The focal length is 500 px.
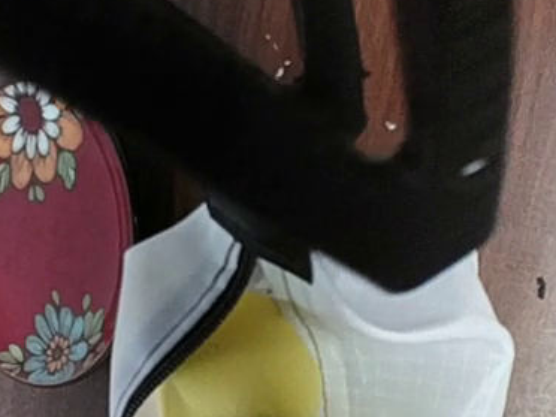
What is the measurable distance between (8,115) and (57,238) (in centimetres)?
7.5

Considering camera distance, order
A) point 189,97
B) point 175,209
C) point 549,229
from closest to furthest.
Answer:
1. point 189,97
2. point 549,229
3. point 175,209

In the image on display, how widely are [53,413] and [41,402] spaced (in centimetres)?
1.0

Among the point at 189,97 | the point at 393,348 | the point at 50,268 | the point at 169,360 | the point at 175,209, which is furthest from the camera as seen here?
the point at 50,268

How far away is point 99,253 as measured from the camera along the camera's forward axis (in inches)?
8.69

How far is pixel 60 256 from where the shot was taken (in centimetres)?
23.2

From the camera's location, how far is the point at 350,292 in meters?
0.123

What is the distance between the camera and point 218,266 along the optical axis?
0.330 feet

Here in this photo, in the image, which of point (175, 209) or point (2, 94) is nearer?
point (175, 209)

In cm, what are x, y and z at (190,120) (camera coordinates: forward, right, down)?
(3.6, -0.6, -0.7)

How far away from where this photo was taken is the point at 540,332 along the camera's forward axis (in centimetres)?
16.1

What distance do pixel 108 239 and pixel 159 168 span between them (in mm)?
40

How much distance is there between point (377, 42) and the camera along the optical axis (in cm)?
18.2

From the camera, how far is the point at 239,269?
0.098 metres

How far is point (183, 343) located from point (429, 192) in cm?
6.4

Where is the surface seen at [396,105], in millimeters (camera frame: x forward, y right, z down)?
(180, 44, -38)

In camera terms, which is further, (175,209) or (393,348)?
(175,209)

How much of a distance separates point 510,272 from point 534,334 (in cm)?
2.4

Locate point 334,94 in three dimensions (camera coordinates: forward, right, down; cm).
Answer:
(9.1, 1.1, -2.1)

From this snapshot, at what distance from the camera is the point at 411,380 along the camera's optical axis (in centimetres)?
12.2

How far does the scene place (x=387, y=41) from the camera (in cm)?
18.0

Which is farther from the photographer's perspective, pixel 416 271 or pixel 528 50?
pixel 528 50

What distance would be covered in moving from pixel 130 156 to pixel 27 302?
10.0 centimetres
